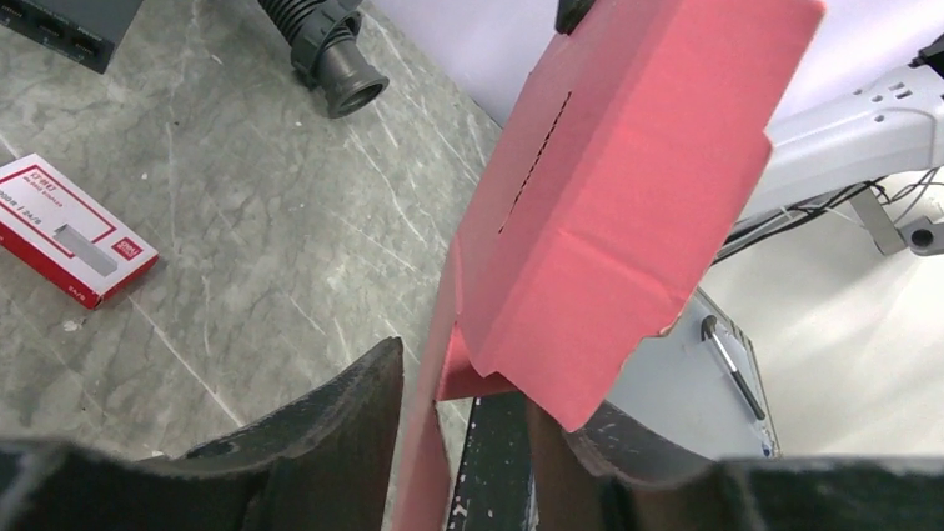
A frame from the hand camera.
> For this image, determine the depth of the box near (29, 208). I need it in millimeters. Digits only.
235
> left or right to line up w/ the box near (29, 208)?
left
